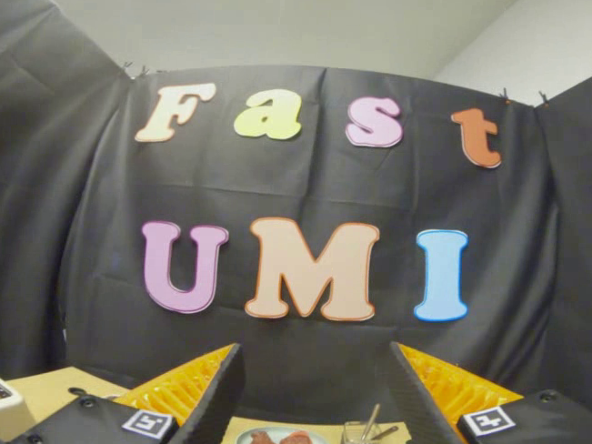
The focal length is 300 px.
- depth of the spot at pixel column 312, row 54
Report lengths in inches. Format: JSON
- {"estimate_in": 69.9}
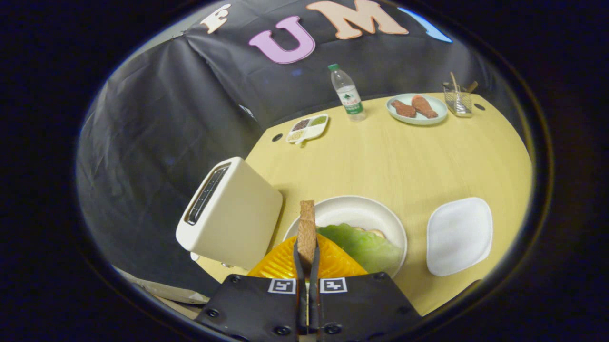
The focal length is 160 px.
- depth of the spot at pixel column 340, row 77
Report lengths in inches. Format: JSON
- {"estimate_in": 13.8}
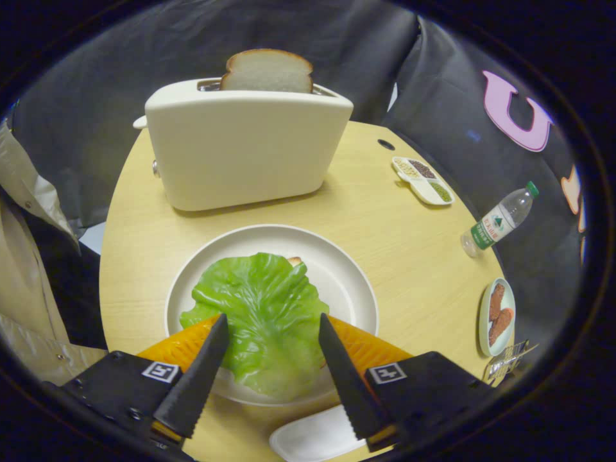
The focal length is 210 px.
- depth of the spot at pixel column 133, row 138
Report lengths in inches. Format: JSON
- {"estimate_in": 18.7}
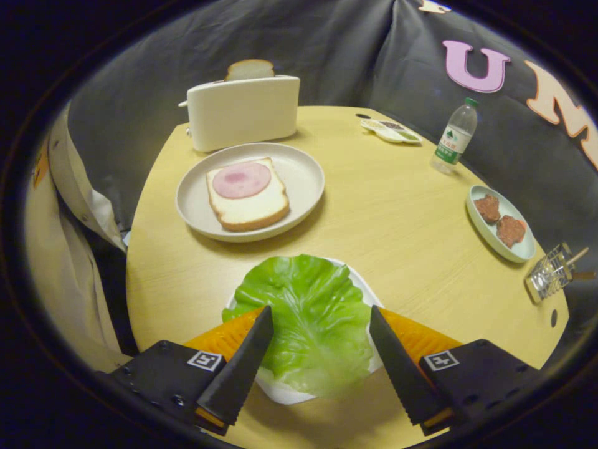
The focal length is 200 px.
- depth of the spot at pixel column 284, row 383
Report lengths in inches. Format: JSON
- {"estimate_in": 4.0}
